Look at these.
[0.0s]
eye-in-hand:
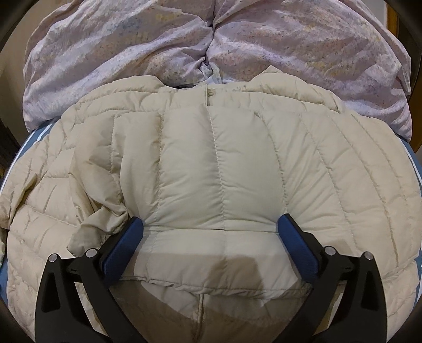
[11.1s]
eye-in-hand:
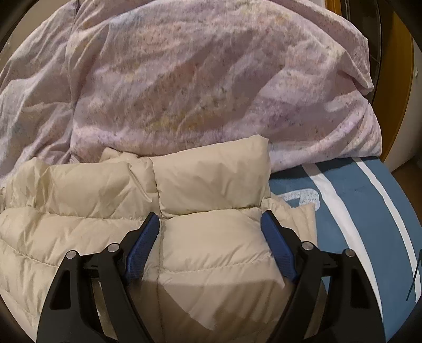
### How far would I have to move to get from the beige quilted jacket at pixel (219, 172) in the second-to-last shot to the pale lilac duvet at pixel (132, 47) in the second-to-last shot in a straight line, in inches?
Close to 11 inches.

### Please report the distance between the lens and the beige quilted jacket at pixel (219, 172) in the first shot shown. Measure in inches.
Roughly 4 inches from the viewpoint.

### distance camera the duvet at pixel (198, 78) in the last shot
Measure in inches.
The depth is 5 inches.

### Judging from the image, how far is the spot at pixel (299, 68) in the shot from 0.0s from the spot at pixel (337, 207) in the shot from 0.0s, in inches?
Approximately 8 inches.

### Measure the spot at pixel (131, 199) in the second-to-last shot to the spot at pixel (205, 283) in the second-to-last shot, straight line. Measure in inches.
My estimate is 3 inches.

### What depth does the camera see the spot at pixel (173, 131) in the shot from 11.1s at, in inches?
That's 7 inches.

